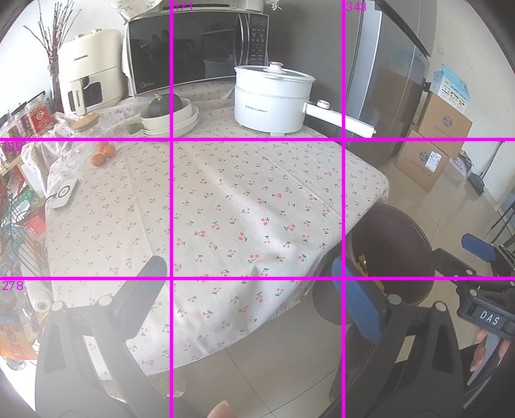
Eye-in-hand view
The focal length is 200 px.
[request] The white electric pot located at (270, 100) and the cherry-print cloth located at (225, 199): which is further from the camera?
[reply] white electric pot
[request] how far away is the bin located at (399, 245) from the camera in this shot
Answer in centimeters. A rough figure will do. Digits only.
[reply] 41
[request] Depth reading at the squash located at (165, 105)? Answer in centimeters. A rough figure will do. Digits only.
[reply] 45
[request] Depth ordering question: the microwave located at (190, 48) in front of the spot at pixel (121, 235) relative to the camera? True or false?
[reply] false
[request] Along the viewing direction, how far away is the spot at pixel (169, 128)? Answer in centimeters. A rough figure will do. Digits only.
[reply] 45
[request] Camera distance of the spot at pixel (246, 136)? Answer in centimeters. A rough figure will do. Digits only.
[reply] 52
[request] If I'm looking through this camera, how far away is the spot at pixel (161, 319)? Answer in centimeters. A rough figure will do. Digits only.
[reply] 20
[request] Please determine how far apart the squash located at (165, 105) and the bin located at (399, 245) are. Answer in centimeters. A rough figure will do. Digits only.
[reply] 72
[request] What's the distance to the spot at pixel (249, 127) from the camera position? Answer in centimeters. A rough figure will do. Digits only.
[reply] 53
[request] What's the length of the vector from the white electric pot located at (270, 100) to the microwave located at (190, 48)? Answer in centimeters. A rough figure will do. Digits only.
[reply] 30
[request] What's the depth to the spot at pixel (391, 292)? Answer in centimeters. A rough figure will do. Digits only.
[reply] 41
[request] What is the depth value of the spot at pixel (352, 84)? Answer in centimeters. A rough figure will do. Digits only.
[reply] 50
